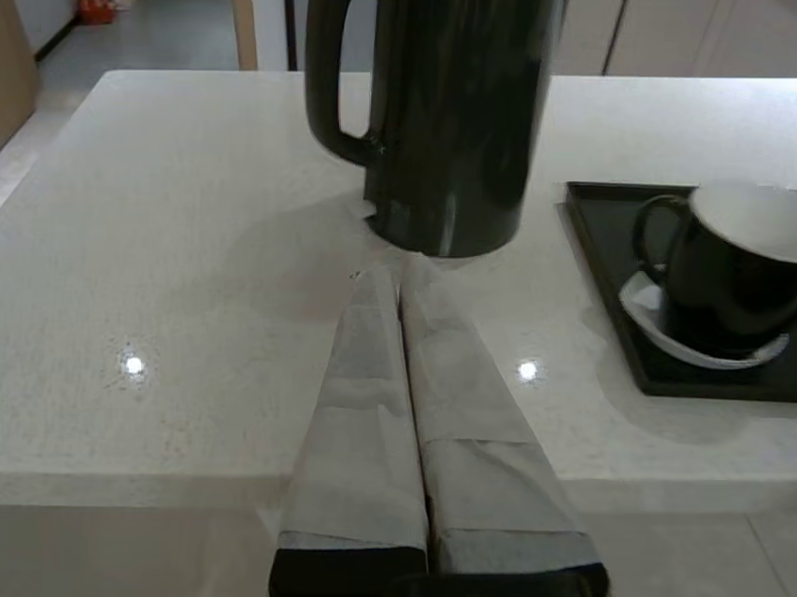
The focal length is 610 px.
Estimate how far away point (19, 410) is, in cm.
36.5
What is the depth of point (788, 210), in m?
0.36
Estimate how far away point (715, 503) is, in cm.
34.9
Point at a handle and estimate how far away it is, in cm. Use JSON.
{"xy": [321, 24], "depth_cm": 36.9}
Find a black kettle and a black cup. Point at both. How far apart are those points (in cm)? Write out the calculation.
Black kettle: pixel (466, 21), depth ≈ 37.2 cm
Black cup: pixel (765, 241), depth ≈ 34.5 cm
Difference in the image plane ≈ 21.8 cm
Depth difference = 37.2 - 34.5 = 2.7 cm
Total distance = √(difference in the image plane² + depth difference²) = √(21.8² + 2.7²) = 22.0 cm
